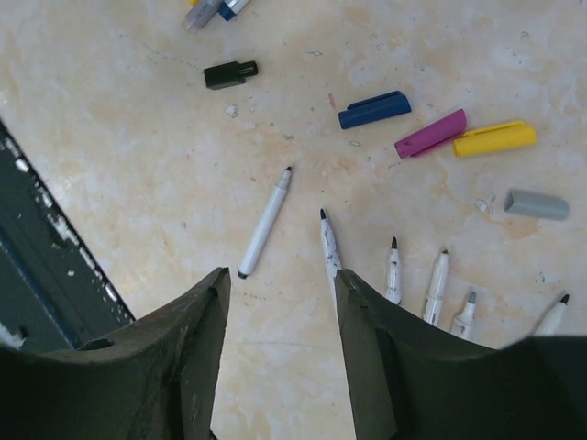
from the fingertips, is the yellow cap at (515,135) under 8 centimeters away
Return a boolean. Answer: false
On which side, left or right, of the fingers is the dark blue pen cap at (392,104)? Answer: right
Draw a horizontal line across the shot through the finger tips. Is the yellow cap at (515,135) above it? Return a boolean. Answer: true
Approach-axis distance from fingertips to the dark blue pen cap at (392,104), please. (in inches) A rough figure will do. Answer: 4 inches
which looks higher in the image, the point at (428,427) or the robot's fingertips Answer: the robot's fingertips
